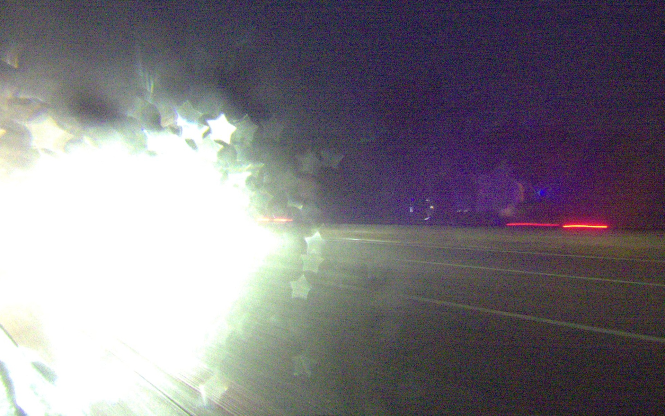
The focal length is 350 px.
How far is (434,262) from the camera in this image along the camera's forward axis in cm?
950

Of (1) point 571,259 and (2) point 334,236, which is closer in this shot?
(1) point 571,259

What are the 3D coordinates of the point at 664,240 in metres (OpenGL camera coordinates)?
(9.72, -0.93, -9.96)

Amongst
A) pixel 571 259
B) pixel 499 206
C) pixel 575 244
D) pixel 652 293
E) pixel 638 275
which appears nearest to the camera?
pixel 652 293

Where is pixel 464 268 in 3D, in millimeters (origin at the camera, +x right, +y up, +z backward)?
(3442, -1516, -8682)

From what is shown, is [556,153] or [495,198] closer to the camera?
[495,198]

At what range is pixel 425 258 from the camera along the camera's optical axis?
33.2ft

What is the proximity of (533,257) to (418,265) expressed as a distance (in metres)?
3.62

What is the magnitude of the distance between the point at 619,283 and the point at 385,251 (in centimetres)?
677

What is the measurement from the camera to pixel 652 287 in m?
6.31

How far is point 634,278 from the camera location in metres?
7.05

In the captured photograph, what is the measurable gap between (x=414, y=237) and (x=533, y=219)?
9882mm

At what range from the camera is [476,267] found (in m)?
8.75

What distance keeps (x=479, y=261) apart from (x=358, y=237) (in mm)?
7883

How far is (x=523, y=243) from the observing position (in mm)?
12290

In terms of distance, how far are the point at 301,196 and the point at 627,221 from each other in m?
67.1

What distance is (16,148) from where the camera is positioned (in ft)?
11.5

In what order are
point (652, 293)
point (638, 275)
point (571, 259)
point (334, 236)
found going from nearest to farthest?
point (652, 293) → point (638, 275) → point (571, 259) → point (334, 236)

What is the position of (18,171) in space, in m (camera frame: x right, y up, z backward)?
(-2.77, 0.31, -3.10)

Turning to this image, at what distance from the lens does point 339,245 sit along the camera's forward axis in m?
14.7

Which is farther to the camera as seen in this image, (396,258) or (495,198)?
(495,198)

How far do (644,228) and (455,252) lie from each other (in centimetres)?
726

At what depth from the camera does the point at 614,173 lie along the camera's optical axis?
145 ft
